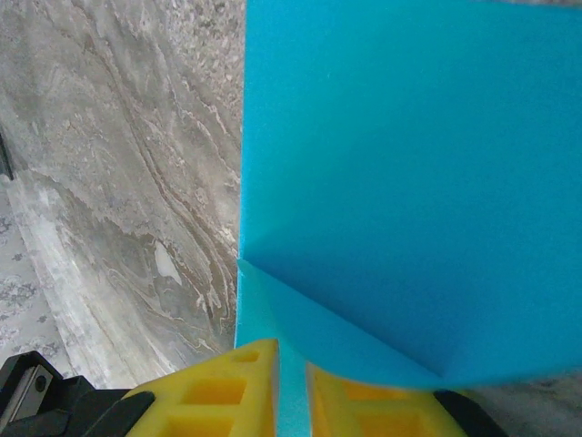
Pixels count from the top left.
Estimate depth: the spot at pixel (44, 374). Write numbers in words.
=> One hundred forty-one millimetres.
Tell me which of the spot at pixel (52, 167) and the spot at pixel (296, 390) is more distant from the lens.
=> The spot at pixel (52, 167).
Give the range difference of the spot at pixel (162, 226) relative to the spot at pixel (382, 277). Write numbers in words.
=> Seventy-one millimetres.
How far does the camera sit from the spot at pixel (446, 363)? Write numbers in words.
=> Sixty-five millimetres.
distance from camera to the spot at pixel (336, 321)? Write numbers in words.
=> Eighty-two millimetres.
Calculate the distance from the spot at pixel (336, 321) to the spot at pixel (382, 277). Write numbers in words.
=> Nineteen millimetres.
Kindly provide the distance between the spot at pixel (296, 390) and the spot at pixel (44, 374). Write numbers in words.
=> One hundred nine millimetres.
